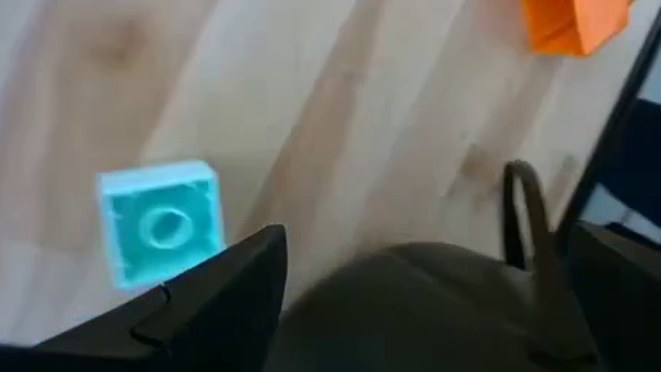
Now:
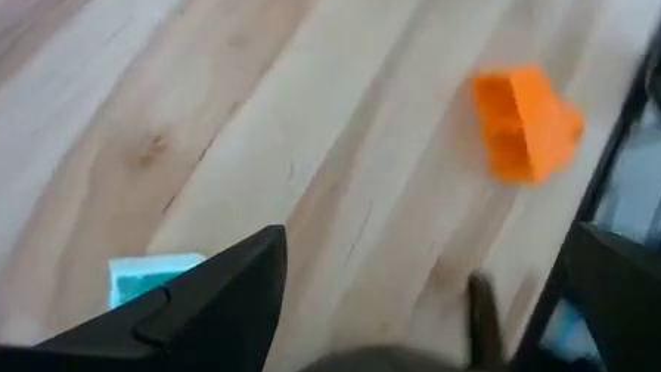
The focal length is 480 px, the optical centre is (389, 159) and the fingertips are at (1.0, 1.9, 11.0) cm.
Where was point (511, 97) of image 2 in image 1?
out of view
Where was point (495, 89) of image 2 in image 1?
out of view
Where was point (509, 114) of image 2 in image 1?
out of view
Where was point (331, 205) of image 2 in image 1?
[347, 96]
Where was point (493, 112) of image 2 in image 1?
out of view
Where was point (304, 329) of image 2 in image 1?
[327, 230]
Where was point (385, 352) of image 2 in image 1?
[419, 256]
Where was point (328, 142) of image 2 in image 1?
[339, 21]
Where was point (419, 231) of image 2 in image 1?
[450, 116]
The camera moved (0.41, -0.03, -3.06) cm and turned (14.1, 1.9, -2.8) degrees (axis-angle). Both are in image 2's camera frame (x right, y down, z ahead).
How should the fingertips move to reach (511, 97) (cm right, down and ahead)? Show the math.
Match in image 1: out of view, so can't triangulate
Depth by eye ≈ 25.2 cm
Right of the camera = (x - centre x) * depth / focal length = (511 - 389) * 25.2 / 480 = 6.4 cm
Down from the camera = (y - centre y) * depth / focal length = (97 - 159) * 25.2 / 480 = -3.3 cm
From the fingertips = (right, down, depth) - fingertips = (6.4, -3.3, 25.2) - (1.0, 1.9, 11.0) = (5.4, -5.2, 14.2) cm
Is that point where the fingertips would close? no
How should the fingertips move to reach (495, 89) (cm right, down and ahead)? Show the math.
Match in image 1: out of view, so can't triangulate
Depth by eye ≈ 26.0 cm
Right of the camera = (x - centre x) * depth / focal length = (495 - 389) * 26.0 / 480 = 5.7 cm
Down from the camera = (y - centre y) * depth / focal length = (89 - 159) * 26.0 / 480 = -3.8 cm
From the fingertips = (right, down, depth) - fingertips = (5.7, -3.8, 26.0) - (1.0, 1.9, 11.0) = (4.7, -5.7, 15.0) cm
Is that point where the fingertips would close? no
